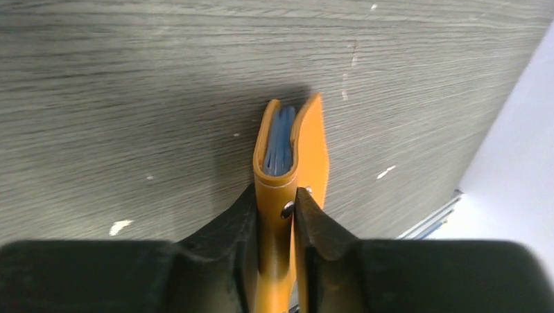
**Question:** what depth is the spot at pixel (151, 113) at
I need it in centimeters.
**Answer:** 12.0

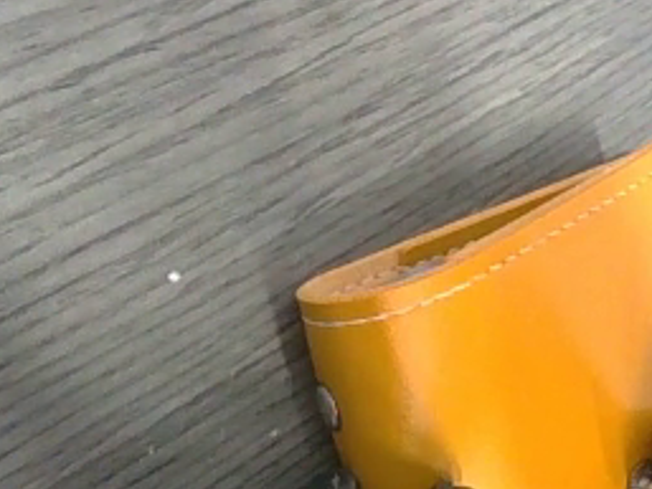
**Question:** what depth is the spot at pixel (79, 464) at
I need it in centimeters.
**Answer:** 12.6

